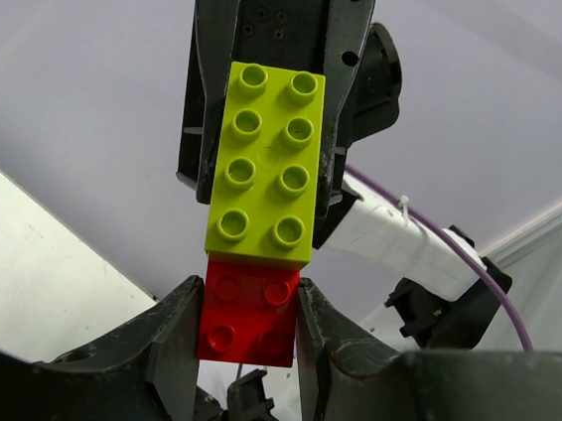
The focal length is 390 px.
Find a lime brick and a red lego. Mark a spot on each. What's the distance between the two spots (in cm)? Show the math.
Lime brick: pixel (265, 181), depth ≈ 11.9 cm
Red lego: pixel (249, 303), depth ≈ 12.8 cm
Difference in the image plane ≈ 3.9 cm
Depth difference = 12.8 − 11.9 = 0.9 cm
Total distance = √(difference in the image plane² + depth difference²) = √(3.9² + 0.9²) = 4.0 cm
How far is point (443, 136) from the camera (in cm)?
64.6
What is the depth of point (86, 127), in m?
0.60
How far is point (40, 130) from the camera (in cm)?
59.4
